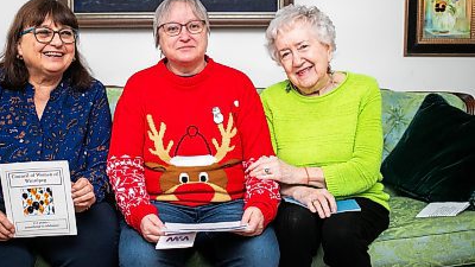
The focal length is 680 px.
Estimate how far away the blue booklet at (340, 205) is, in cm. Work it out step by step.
Opposite edges: (284, 201), (358, 204)
Real span ≈ 23.4 cm
Apparent span = sqrt((358 - 284)^2 + (204 - 201)^2) = 74 px
Distance = focal length * real span / apparent span = 680 * 23.4 / 74 = 215.0 cm
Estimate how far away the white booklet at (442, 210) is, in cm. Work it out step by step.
Opposite edges: (420, 210), (467, 208)
Real span ≈ 15.9 cm
Apparent span = sqrt((467 - 420)^2 + (210 - 208)^2) = 47 px
Distance = focal length * real span / apparent span = 680 * 15.9 / 47 = 230.0 cm
